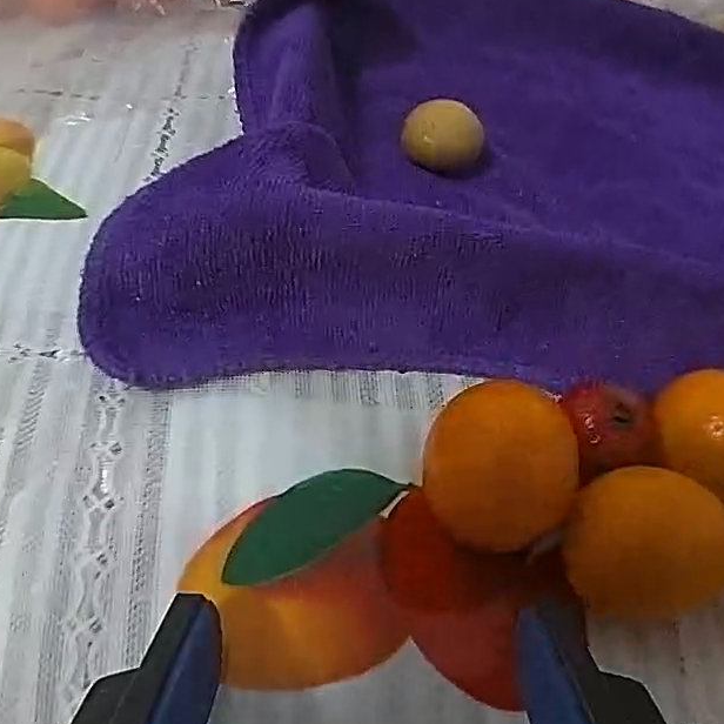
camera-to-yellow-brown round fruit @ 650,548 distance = 12.9 cm
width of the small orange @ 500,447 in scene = 3.0 cm
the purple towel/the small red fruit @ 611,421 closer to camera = the small red fruit
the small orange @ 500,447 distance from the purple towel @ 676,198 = 16.0 cm
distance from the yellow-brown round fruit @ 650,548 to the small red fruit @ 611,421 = 3.2 cm
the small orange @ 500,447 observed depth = 13.3 cm
